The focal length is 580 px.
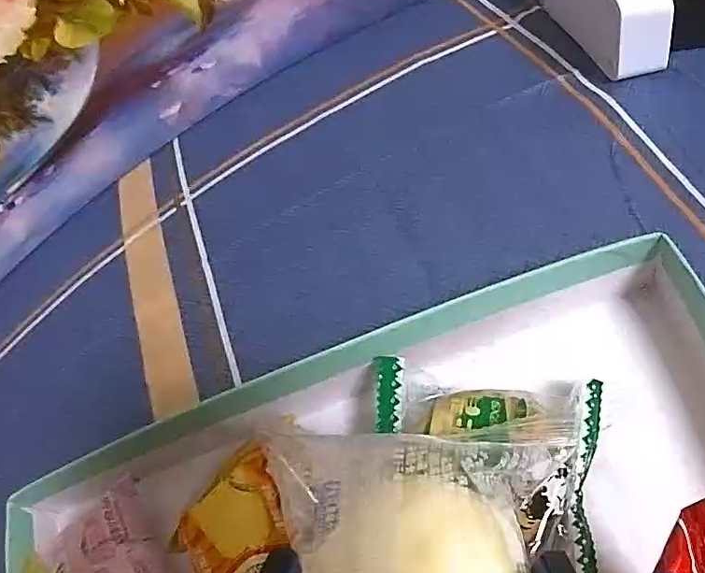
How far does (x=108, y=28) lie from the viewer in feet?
0.94

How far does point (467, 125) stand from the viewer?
25.8 centimetres

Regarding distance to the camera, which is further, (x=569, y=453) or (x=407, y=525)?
(x=569, y=453)

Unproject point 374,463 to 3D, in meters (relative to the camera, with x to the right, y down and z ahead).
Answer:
(0.004, 0.035, 0.110)

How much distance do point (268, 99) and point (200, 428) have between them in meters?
0.20

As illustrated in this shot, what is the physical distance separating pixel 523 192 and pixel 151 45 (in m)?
0.23

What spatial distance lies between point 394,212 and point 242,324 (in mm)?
81

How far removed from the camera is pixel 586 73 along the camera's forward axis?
0.824 feet

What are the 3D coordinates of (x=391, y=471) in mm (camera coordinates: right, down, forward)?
(7, 36, 107)

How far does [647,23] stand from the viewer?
0.21 m

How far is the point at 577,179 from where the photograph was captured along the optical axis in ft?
0.72

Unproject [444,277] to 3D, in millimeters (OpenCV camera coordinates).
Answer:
(35, -4, 221)

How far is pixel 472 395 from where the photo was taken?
0.17 m

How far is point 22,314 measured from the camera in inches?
12.90

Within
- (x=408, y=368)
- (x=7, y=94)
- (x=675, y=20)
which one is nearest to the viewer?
(x=408, y=368)

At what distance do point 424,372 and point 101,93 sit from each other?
0.850 ft

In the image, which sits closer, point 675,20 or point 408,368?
point 408,368

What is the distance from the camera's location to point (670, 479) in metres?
0.15

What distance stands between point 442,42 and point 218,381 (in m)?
0.21

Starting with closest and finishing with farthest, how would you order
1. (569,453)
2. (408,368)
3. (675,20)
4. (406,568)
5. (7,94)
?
(406,568) → (569,453) → (408,368) → (675,20) → (7,94)

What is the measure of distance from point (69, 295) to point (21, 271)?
76mm

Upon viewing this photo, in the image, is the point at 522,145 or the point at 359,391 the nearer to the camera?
the point at 359,391

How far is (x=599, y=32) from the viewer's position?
235mm
